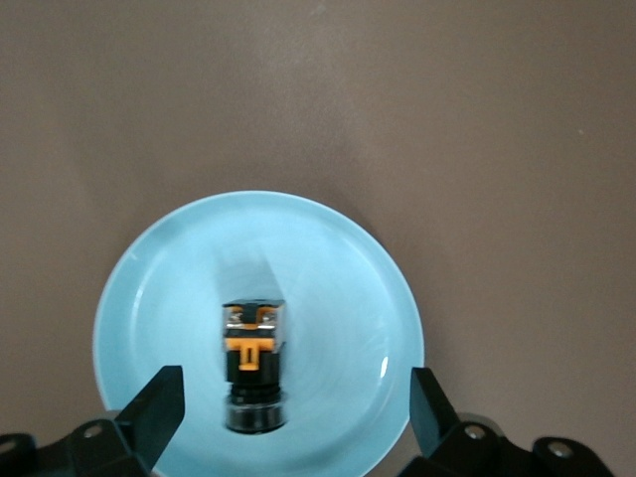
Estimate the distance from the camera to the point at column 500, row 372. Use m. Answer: 0.235
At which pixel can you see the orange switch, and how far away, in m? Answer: column 255, row 366, 0.199 meters
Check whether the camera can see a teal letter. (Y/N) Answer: N.
